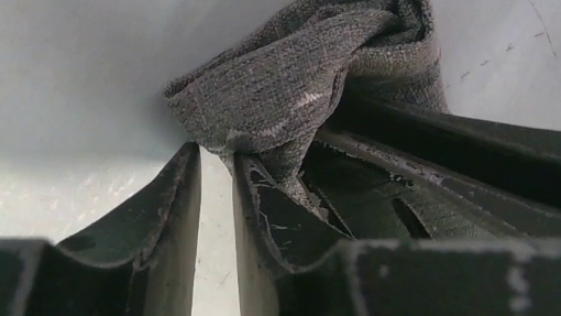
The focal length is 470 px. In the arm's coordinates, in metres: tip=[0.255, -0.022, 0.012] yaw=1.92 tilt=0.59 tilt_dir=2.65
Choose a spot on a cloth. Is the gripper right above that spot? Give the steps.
Cloth: at (351, 41)
Going straight down, the gripper lands at: (210, 155)
Error right in the picture ≈ 0.036 m
Error up in the picture ≈ 0.038 m
Picture right, in the arm's axes = (cos(yaw), sin(yaw)) = (cos(1.92), sin(1.92)) = (-0.342, 0.940)
Picture up, in the arm's axes = (-sin(yaw), cos(yaw)) = (-0.940, -0.342)
Move = error right × picture right + error up × picture up = 0.036 × (-0.342, 0.940) + 0.038 × (-0.940, -0.342) = (-0.048, 0.021) m
Target = tip + move = (0.255, -0.022) + (-0.048, 0.021) = (0.207, -0.001) m
Distance to move = √((-0.048)² + 0.021²) = 0.052 m
Lined up (within 0.02 m)? 0.052 ≥ 0.02, so no
